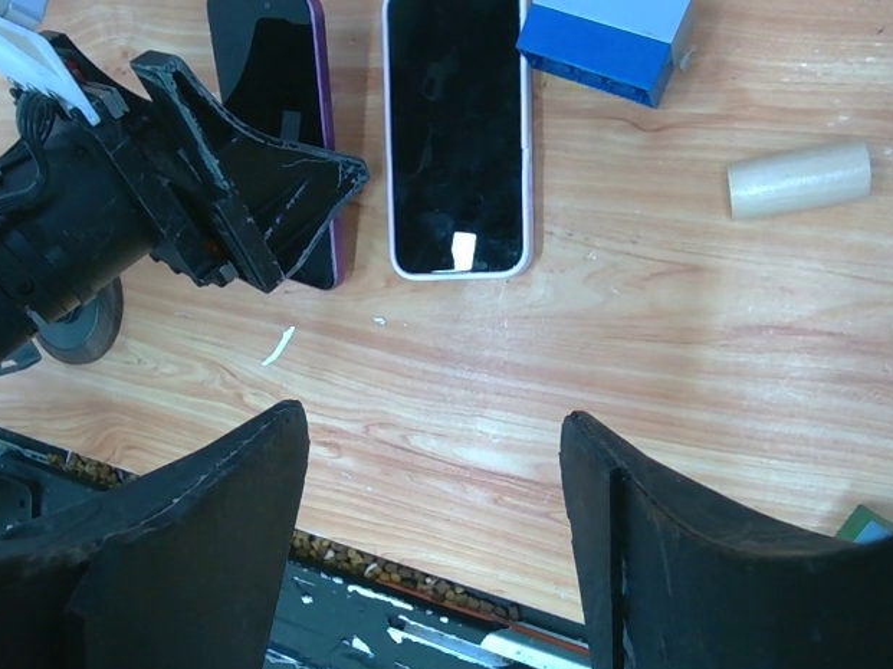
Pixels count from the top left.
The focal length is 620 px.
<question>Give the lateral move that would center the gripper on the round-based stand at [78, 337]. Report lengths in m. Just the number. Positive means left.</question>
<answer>0.256</answer>
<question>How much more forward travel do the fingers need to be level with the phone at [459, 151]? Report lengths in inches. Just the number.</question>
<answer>7.4</answer>
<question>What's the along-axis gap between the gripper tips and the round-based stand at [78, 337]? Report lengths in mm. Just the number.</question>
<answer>192</answer>
